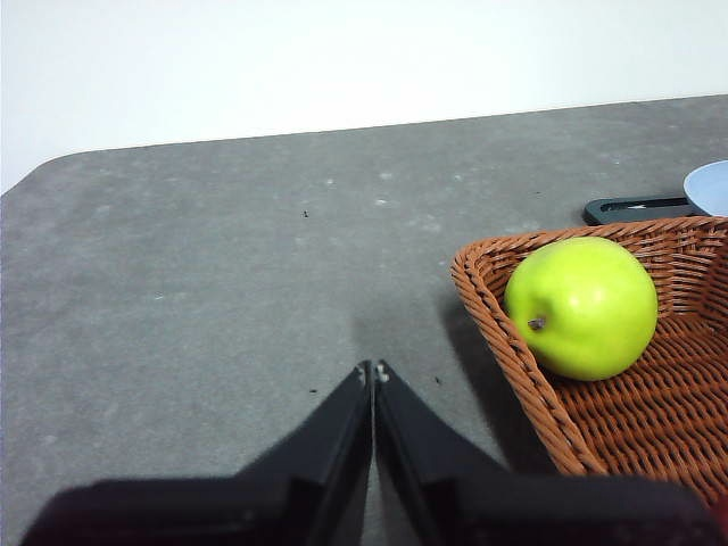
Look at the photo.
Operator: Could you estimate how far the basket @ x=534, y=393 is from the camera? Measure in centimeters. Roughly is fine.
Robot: The camera is 21 centimeters from the basket @ x=534, y=393.
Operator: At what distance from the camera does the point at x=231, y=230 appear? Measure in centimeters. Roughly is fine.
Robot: I'd estimate 49 centimeters.
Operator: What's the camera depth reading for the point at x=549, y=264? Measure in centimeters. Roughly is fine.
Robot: Depth: 26 centimeters.
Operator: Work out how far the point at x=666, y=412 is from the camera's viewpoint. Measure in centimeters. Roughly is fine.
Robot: Depth: 26 centimeters.
